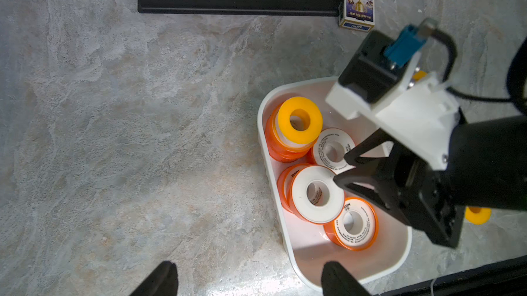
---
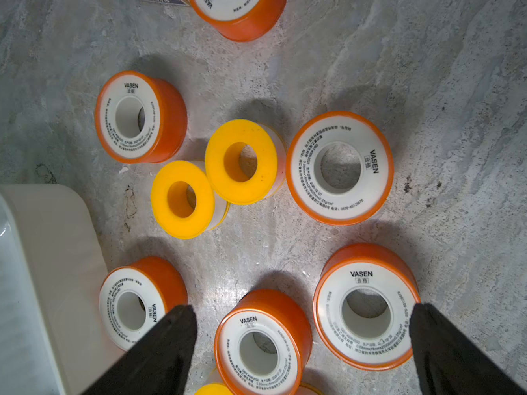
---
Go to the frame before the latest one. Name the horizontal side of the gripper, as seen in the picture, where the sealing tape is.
right
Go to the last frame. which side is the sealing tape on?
left
